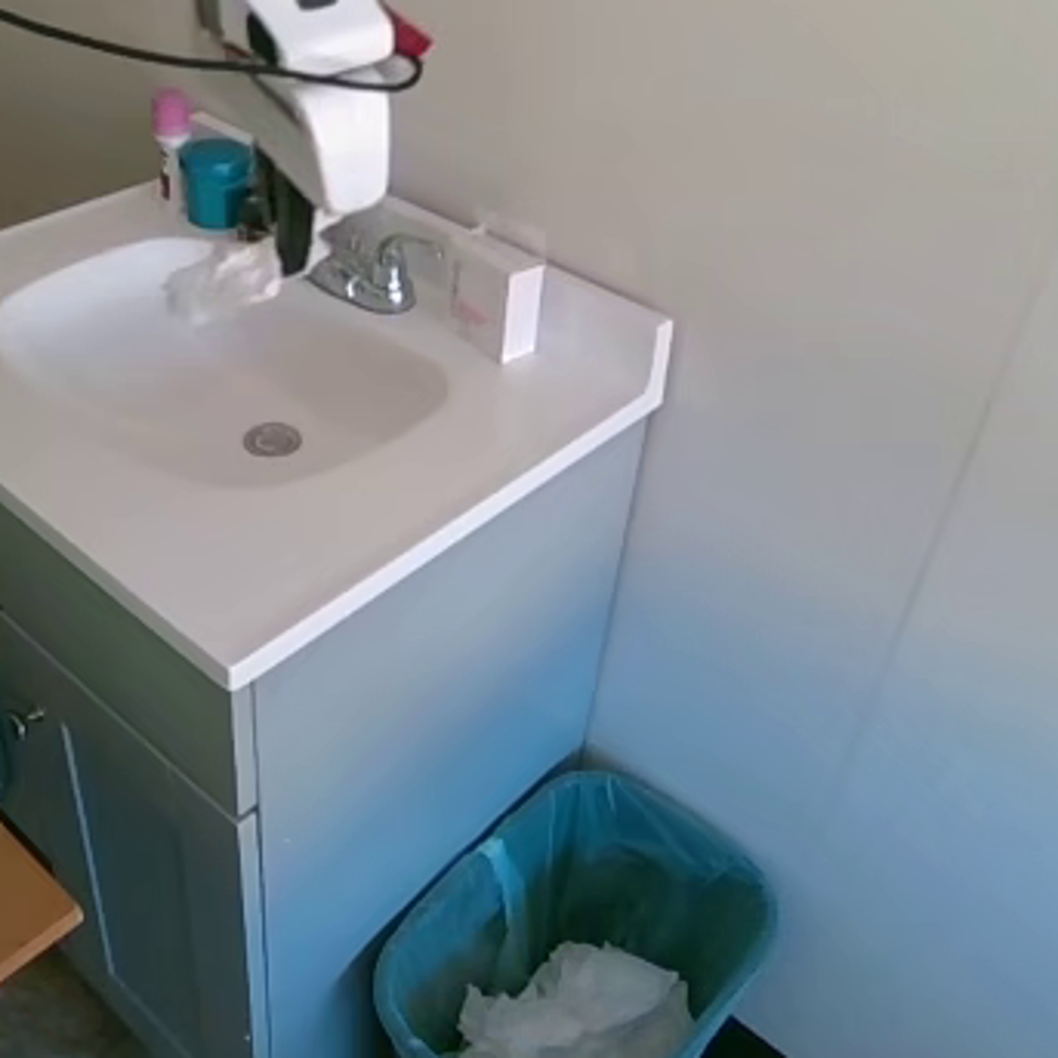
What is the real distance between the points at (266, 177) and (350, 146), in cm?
12.7
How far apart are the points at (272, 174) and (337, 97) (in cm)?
12.4
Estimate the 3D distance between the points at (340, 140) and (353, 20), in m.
0.06
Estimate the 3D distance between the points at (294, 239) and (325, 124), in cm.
15.1
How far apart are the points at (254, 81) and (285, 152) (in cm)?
5.0
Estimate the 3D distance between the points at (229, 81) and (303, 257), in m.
0.12
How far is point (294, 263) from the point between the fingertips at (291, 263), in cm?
0.9
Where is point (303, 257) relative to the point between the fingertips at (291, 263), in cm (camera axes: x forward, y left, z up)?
-0.9, -0.9, 0.3
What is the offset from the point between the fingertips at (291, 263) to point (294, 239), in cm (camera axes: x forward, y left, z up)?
-2.6, -0.4, 1.2
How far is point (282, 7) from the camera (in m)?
0.64
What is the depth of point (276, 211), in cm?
77.6
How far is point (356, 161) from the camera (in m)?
0.67
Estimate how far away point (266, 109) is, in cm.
71.1
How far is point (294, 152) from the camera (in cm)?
69.1
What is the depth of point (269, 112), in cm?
70.7
